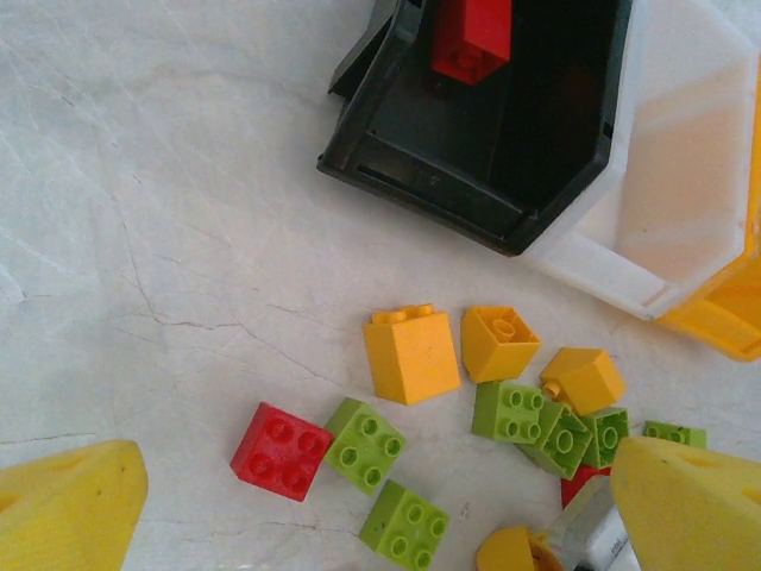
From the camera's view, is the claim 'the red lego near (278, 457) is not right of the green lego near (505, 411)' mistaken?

No

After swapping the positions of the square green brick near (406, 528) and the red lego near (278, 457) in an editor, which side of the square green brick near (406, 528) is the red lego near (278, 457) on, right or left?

Right

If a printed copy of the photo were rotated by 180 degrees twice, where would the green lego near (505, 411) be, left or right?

Right

